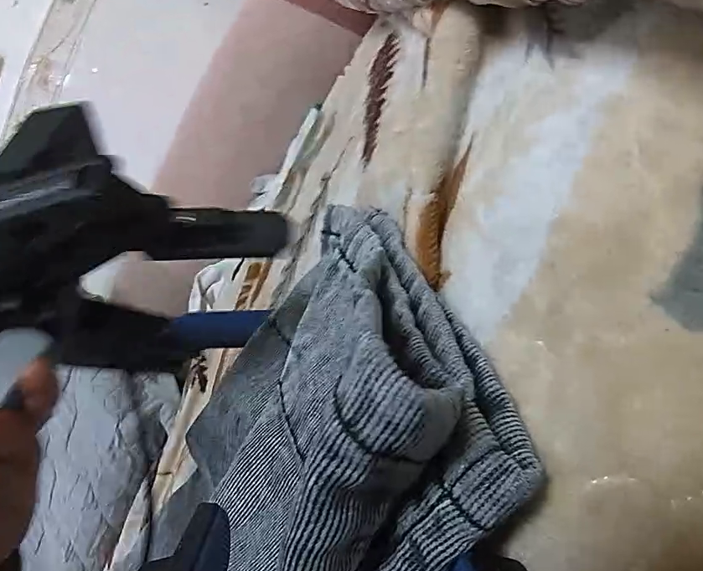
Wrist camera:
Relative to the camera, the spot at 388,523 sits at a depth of 0.10 m.
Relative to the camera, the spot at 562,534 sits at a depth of 0.08 m.
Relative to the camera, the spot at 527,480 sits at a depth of 0.08 m.
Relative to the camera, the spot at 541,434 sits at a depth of 0.09 m.
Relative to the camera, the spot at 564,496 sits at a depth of 0.08 m.
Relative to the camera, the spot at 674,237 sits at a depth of 0.08 m.
